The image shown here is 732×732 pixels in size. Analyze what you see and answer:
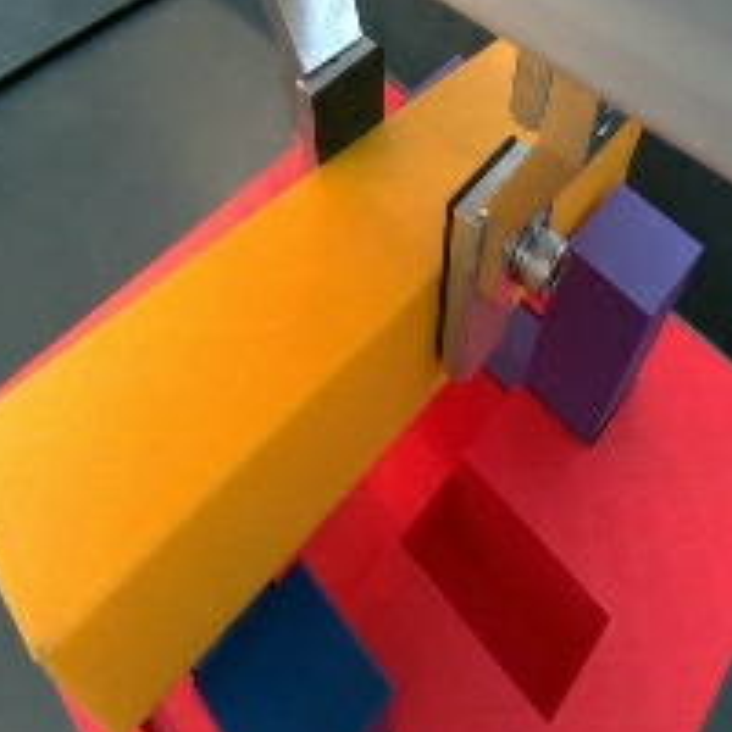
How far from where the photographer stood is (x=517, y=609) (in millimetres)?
221

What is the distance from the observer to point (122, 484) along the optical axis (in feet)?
0.287

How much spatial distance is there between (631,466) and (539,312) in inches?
2.58

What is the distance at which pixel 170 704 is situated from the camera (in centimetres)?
17.3

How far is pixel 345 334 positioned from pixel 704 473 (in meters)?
0.155

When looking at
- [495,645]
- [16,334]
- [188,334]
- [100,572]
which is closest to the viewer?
[100,572]

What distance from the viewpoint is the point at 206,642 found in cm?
10.8

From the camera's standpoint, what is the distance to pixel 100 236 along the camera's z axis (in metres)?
0.319

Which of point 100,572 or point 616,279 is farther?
point 616,279

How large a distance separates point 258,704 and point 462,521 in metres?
0.126

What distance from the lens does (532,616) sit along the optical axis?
21.5 centimetres

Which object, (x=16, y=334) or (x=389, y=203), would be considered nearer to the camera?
(x=389, y=203)

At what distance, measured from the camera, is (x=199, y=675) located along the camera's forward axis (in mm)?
114

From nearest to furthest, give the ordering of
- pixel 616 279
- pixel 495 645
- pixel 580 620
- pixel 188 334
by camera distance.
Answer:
pixel 188 334
pixel 616 279
pixel 580 620
pixel 495 645

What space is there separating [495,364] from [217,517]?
158mm

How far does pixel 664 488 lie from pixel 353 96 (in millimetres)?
146

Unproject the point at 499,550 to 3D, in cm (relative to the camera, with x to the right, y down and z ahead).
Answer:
(5.0, 5.2, 21.0)

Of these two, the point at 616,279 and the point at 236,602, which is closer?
the point at 236,602

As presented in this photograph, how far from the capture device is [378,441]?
0.131 meters

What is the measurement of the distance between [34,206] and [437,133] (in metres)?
0.278

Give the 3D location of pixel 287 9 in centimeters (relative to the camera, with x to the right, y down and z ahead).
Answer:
(-1.6, -5.5, 12.0)

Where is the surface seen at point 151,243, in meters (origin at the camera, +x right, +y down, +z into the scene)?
(-0.118, -0.050, 0.317)

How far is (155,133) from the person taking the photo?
35.7cm
